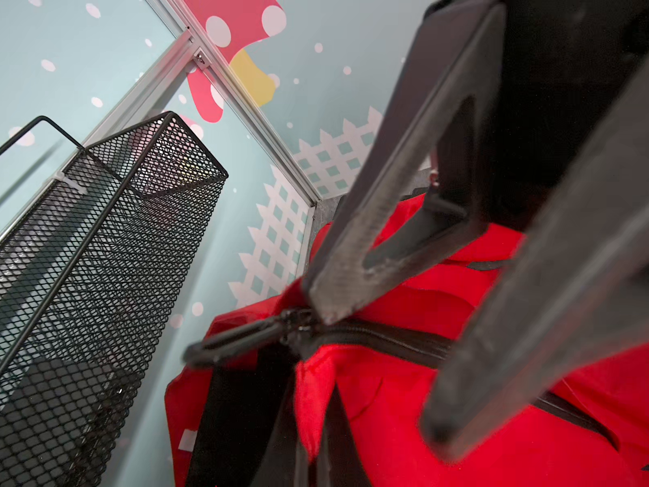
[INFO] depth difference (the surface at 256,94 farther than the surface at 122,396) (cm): 39
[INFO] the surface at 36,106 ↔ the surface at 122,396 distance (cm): 33
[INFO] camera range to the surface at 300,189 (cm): 75
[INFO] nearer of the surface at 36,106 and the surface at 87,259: surface at 87,259
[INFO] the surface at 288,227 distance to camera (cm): 68
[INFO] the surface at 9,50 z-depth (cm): 28
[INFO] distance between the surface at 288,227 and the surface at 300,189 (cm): 12
